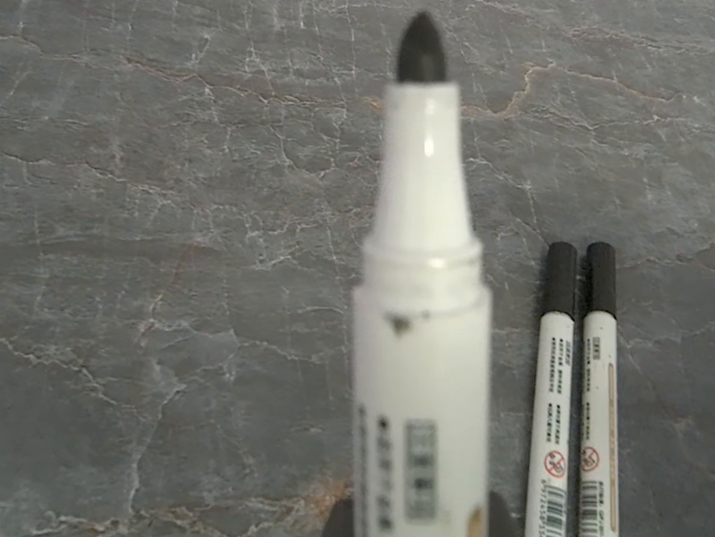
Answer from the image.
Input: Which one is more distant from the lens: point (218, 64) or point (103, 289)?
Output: point (218, 64)
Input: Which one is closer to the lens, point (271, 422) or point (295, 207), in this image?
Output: point (271, 422)
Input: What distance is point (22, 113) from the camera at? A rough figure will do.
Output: approximately 26 centimeters
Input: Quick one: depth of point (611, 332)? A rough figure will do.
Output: approximately 27 centimeters
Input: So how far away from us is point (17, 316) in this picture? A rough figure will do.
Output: approximately 23 centimeters
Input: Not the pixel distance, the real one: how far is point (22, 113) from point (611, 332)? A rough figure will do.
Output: approximately 26 centimeters
